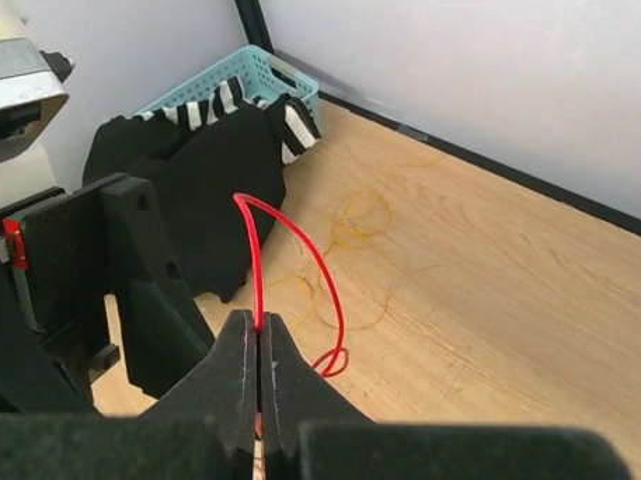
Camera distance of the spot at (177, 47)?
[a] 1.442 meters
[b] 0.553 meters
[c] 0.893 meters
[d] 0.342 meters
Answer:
c
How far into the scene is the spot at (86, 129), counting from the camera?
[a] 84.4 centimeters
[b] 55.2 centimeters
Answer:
a
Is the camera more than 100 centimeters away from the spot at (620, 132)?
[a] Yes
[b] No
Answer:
b
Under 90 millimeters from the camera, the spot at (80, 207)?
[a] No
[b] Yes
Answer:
a
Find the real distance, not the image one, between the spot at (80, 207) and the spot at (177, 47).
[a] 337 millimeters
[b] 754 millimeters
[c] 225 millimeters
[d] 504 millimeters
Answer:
b
